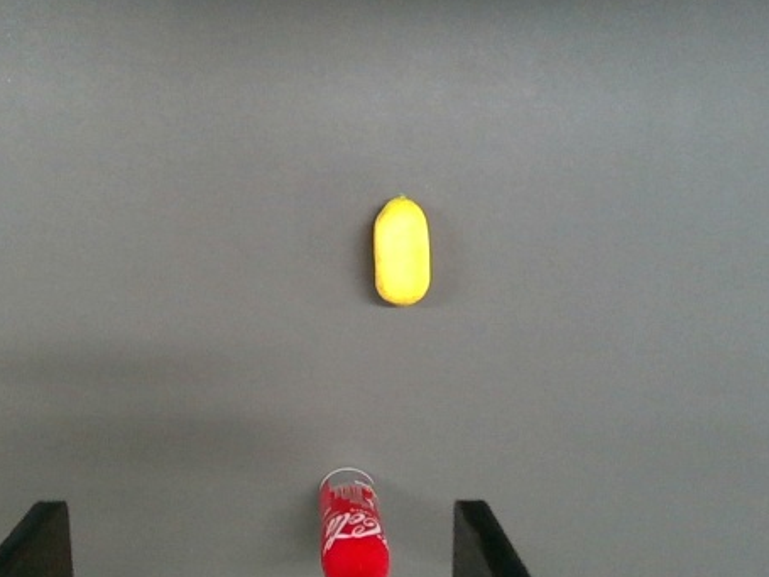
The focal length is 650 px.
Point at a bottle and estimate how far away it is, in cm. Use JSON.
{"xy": [352, 535], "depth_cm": 49.1}
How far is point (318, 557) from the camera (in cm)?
61.4
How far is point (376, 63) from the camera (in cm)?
54.4
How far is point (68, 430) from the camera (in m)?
0.593
